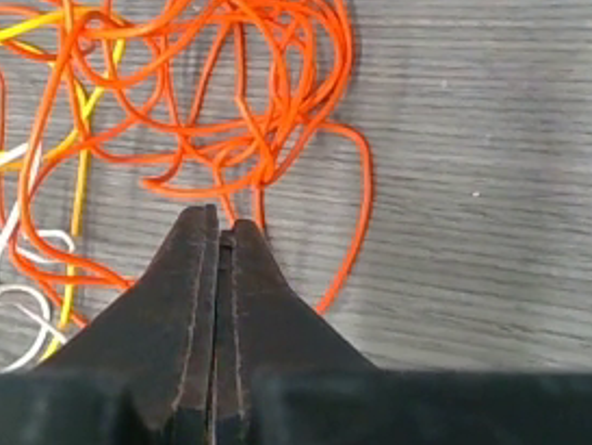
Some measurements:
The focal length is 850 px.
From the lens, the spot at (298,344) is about 0.090m away.
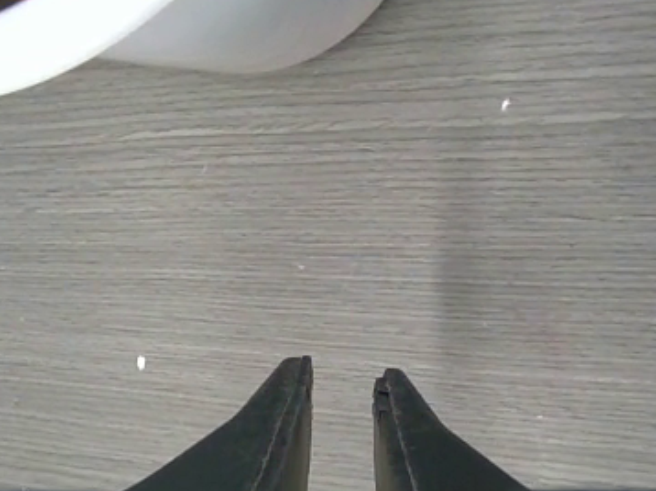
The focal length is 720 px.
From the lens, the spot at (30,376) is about 0.312m away.
